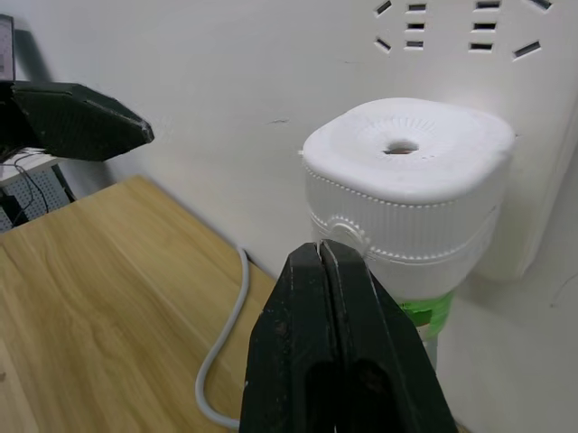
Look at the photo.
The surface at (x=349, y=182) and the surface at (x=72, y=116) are 9 cm apart.
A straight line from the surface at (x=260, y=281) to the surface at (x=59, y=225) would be 36 cm long.
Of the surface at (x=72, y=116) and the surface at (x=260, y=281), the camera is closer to the surface at (x=72, y=116).
